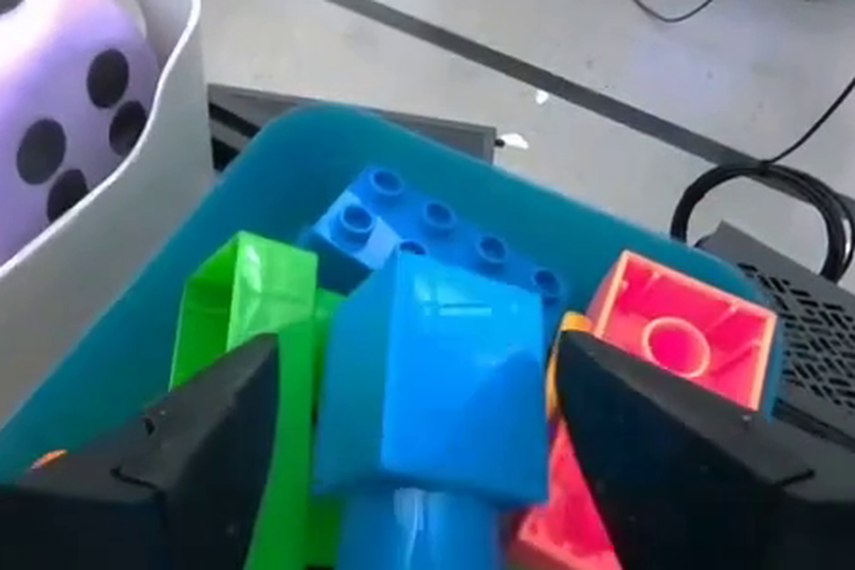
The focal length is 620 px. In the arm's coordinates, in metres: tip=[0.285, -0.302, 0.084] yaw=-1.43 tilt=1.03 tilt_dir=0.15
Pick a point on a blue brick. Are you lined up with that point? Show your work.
Blue brick: at (433, 402)
Going straight down, the gripper lands at: (414, 357)
Offset right in the image ≈ 0.001 m
Offset up in the image ≈ -0.015 m
Image right, in the arm's axes = (cos(yaw), sin(yaw)) = (cos(-1.43), sin(-1.43)) = (0.140, -0.990)
Image up, in the arm's axes = (-sin(yaw), cos(yaw)) = (0.990, 0.140)
Move = offset right · image right + offset up · image up = 0.001 · (0.140, -0.990) + (-0.015) · (0.990, 0.140) = (-0.015, -0.003) m
Target = tip + move = (0.285, -0.302) + (-0.015, -0.003) = (0.270, -0.305) m
Distance to move = √((-0.015)² + (-0.003)²) = 0.015 m
Lined up (within 0.02 m)? 0.015 < 0.02, so yes
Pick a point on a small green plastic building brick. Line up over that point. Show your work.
Small green plastic building brick: at (249, 291)
Going straight down, the gripper lands at: (414, 357)
Offset right in the image ≈ -0.029 m
Offset up in the image ≈ 0.009 m
Image right, in the arm's axes = (cos(yaw), sin(yaw)) = (cos(-1.43), sin(-1.43)) = (0.140, -0.990)
Image up, in the arm's axes = (-sin(yaw), cos(yaw)) = (0.990, 0.140)
Move = offset right · image right + offset up · image up = -0.029 · (0.140, -0.990) + 0.009 · (0.990, 0.140) = (0.005, 0.030) m
Target = tip + move = (0.285, -0.302) + (0.005, 0.030) = (0.290, -0.272) m
Distance to move = √(0.005² + 0.030²) = 0.030 m
Lined up before moving (within 0.02 m)? 0.030 ≥ 0.02, so no
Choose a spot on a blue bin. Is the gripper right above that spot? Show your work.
Blue bin: at (322, 142)
Going straight down, the gripper lands at: (414, 357)
Offset right in the image ≈ -0.019 m
Offset up in the image ≈ 0.070 m
Image right, in the arm's axes = (cos(yaw), sin(yaw)) = (cos(-1.43), sin(-1.43)) = (0.140, -0.990)
Image up, in the arm's axes = (-sin(yaw), cos(yaw)) = (0.990, 0.140)
Move = offset right · image right + offset up · image up = -0.019 · (0.140, -0.990) + 0.070 · (0.990, 0.140) = (0.067, 0.029) m
Target = tip + move = (0.285, -0.302) + (0.067, 0.029) = (0.352, -0.273) m
Distance to move = √(0.067² + 0.029²) = 0.073 m
Lined up (within 0.02 m)? 0.073 ≥ 0.02, so no
